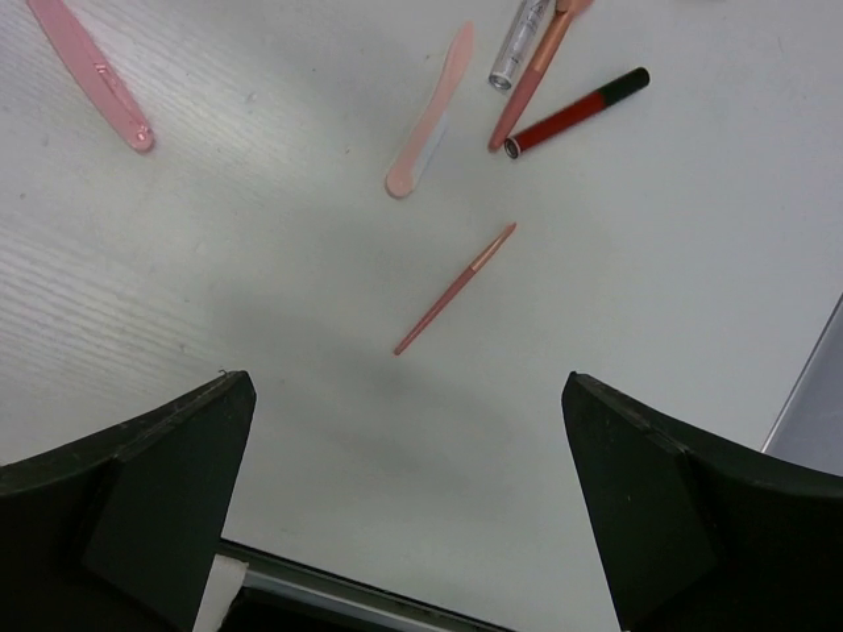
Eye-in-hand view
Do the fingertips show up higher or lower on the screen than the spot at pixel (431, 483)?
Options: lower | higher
higher
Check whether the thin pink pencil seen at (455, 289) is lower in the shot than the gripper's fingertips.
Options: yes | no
no
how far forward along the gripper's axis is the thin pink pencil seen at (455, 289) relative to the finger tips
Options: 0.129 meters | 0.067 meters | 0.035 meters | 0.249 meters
0.129 meters
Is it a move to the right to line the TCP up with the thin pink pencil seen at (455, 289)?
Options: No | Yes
Yes
